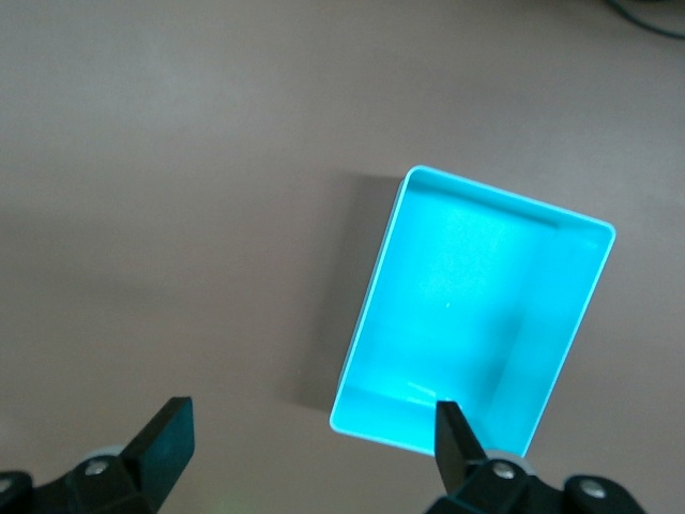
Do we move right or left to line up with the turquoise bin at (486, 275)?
right
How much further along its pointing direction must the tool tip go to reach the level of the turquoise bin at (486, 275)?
392 millimeters
